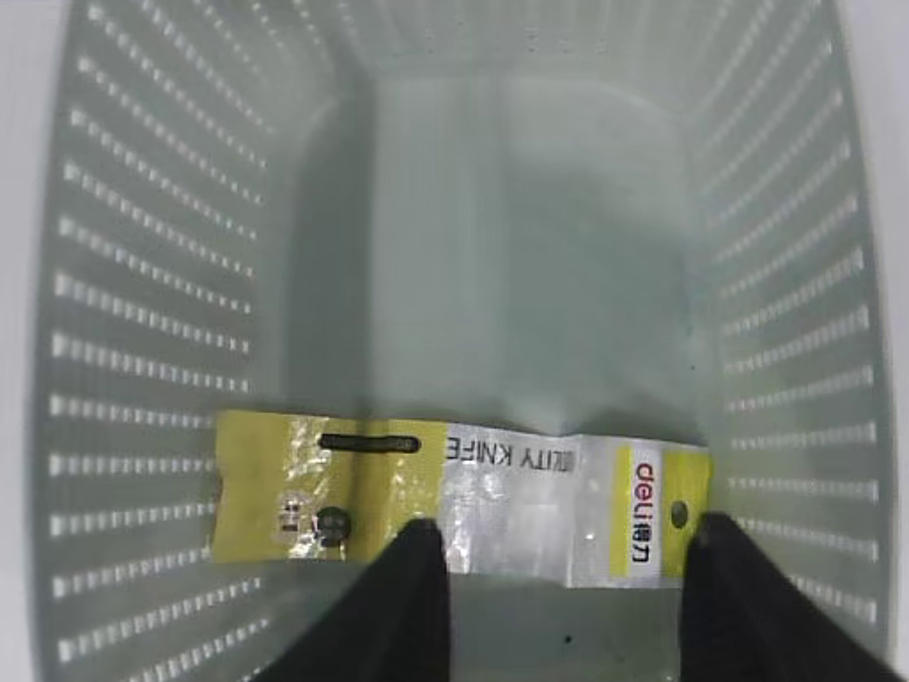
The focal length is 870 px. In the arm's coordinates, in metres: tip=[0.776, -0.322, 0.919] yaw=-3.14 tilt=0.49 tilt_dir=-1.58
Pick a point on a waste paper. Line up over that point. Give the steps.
Waste paper: pixel (463, 489)
Going straight down, the gripper lands at: (551, 480)
Error right in the picture: about -0.023 m
Error up in the picture: about -0.001 m
Picture right, in the arm's axes = (cos(yaw), sin(yaw)) = (cos(-3.14), sin(-3.14)) = (-1.000, -0.002)
Picture up, in the arm's axes = (-sin(yaw), cos(yaw)) = (0.002, -1.000)
Move = error right * picture right + error up * picture up = -0.023 * (-1.000, -0.002) + (-0.001) * (0.002, -1.000) = (0.023, 0.001) m
New position = tip + move = (0.776, -0.322) + (0.023, 0.001) = (0.799, -0.321) m
Distance to move = sqrt(0.023^2 + 0.001^2) = 0.023 m
Lined up before moving (within 0.02 m)? 0.023 >= 0.02, so no
